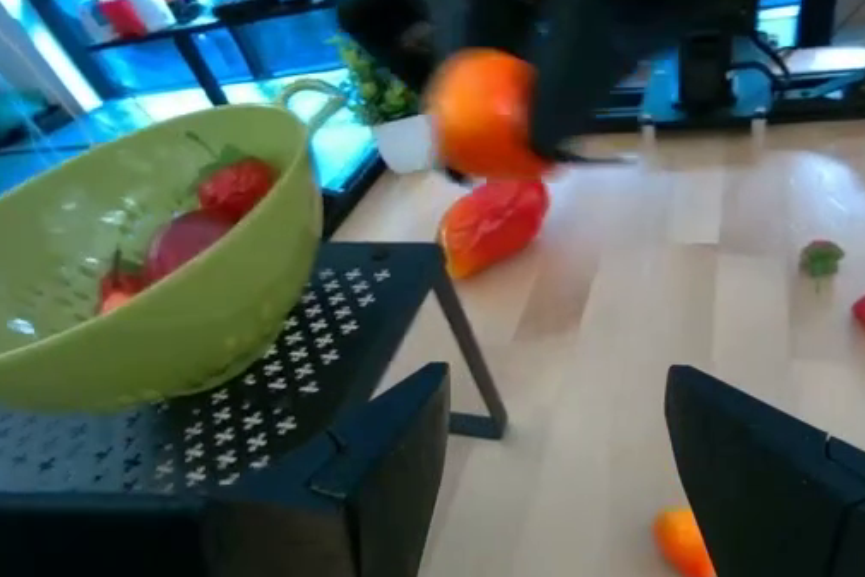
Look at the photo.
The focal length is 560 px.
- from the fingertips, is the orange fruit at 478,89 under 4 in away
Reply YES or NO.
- YES
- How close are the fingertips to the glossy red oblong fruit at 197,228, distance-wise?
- roughly 6.6 in
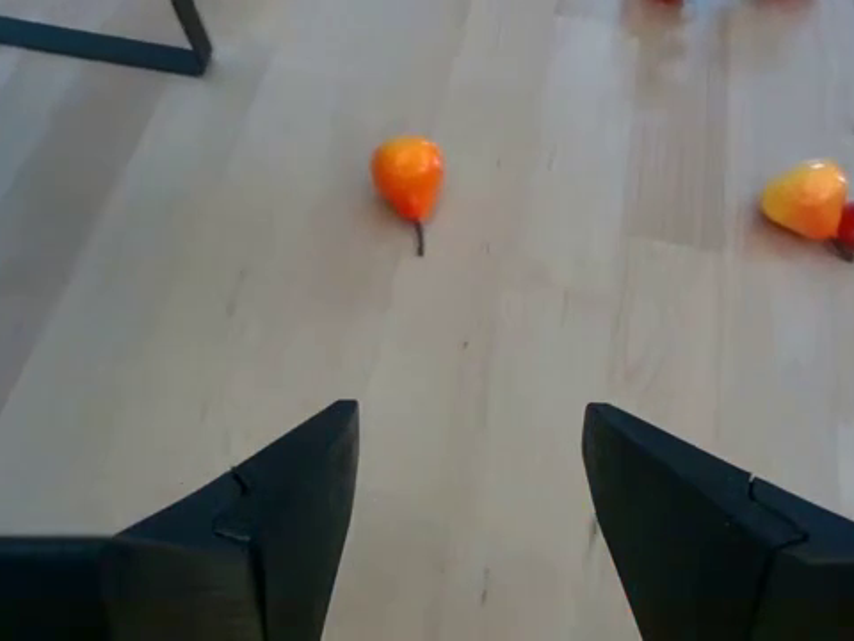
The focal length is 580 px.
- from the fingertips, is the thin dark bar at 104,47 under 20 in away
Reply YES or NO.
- YES
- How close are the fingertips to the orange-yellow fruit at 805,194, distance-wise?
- roughly 8.5 in
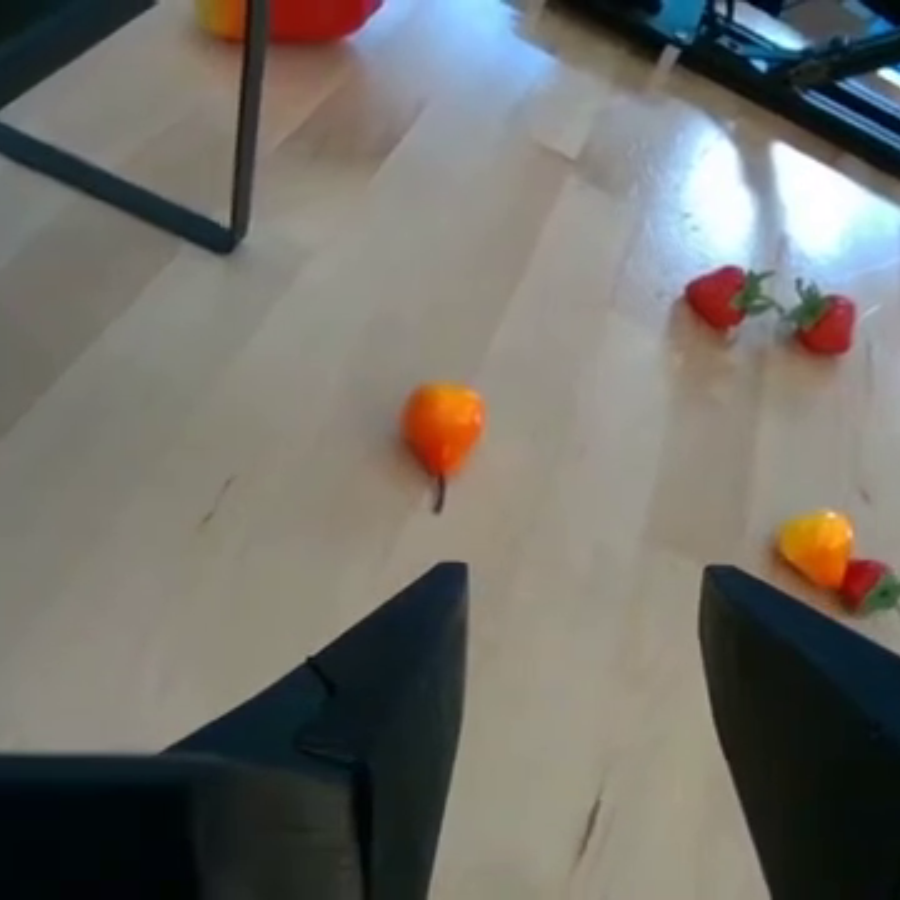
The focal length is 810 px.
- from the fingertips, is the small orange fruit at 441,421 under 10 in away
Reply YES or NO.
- YES
